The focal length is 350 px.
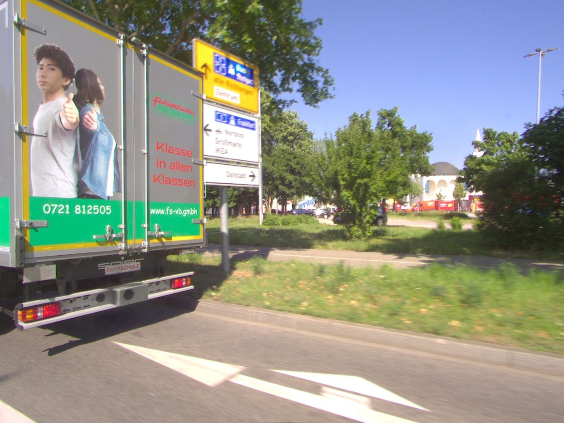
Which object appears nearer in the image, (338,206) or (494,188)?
(494,188)

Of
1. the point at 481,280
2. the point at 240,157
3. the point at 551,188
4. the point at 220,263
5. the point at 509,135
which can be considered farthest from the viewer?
the point at 509,135

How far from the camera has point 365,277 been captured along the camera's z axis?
6828 mm

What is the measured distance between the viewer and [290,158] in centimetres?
4124

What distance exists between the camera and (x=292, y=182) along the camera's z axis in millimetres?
41250

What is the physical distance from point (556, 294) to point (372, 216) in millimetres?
8980

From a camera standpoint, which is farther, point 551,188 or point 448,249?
point 448,249

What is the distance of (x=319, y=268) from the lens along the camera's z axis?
7583mm

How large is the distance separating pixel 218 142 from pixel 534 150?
11.0 m

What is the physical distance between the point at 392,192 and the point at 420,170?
25.8 feet

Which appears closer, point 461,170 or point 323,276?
point 323,276

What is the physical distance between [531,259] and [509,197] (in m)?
2.05

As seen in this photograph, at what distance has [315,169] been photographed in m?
15.3

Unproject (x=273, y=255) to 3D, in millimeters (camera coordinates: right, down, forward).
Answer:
(-281, 1458, 11812)

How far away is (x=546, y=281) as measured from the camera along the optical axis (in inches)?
230

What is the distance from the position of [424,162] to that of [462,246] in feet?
24.1

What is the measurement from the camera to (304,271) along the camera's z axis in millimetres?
7785

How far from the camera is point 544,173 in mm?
10695

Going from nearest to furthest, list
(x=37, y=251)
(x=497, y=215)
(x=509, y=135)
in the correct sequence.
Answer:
1. (x=37, y=251)
2. (x=497, y=215)
3. (x=509, y=135)

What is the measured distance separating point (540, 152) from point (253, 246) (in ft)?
35.0

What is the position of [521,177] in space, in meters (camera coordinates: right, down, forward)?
(7.69, -1.04, 10.95)

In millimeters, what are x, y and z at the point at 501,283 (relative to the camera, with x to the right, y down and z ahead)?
(3662, 1149, 5682)

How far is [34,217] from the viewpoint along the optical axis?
332cm
